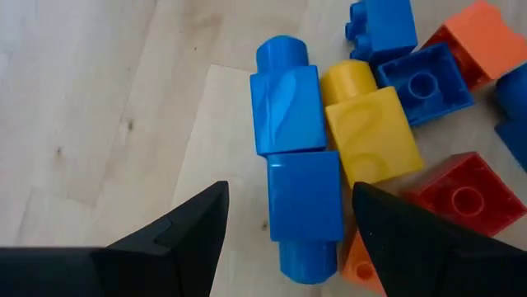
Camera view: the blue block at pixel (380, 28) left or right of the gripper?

Right.

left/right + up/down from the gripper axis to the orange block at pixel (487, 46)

8.5 cm right, then 5.9 cm up.

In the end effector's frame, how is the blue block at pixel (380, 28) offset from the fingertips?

4.1 cm right, then 6.7 cm up, then 3.5 cm forward.

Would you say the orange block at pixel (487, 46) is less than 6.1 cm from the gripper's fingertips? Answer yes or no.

No.

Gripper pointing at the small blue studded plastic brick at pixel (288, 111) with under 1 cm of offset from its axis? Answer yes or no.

No.

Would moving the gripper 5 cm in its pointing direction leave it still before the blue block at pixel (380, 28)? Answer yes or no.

No.

